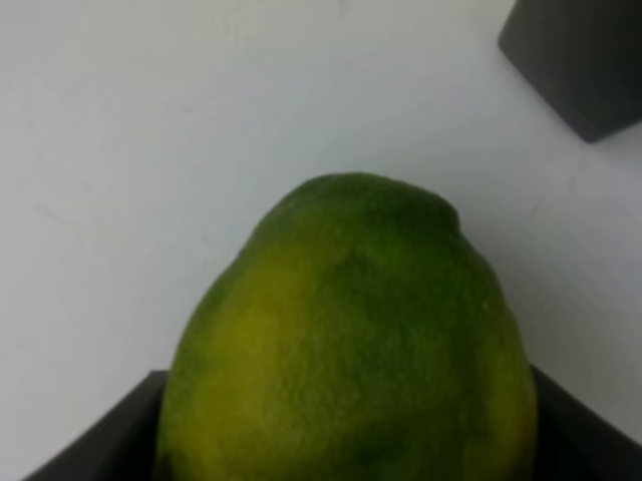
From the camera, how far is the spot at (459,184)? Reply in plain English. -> Relative to the camera, the spot at (459,184) sits at a depth of 15.4 cm.
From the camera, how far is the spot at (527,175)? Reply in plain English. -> Relative to the camera, the spot at (527,175) sits at a depth of 15.3 cm.
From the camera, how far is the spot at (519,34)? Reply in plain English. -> Relative to the camera, the spot at (519,34) sits at a depth of 13.7 cm.
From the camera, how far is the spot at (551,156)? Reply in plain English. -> Relative to the camera, the spot at (551,156) sits at a depth of 15.2 cm.
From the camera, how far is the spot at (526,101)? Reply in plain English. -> Relative to the camera, the spot at (526,101) sits at a depth of 15.3 cm.
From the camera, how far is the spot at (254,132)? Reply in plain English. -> Relative to the camera, the spot at (254,132) sits at a depth of 16.0 cm.
